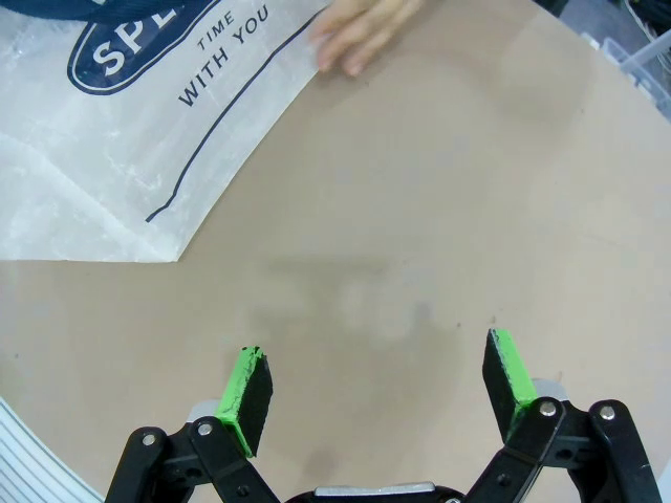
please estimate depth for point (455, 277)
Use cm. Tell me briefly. Point (455, 277) is at a depth of 25.9 centimetres.
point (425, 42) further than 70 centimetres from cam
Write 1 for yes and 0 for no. 0
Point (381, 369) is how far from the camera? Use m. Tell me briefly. Point (381, 369) lies at roughly 0.243 metres from the camera.
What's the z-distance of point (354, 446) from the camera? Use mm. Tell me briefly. From where the picture was taken, point (354, 446) is about 234 millimetres away.
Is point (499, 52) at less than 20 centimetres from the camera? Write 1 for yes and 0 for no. 0
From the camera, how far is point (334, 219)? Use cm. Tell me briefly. The estimated depth of point (334, 219) from the camera is 25.4 centimetres.
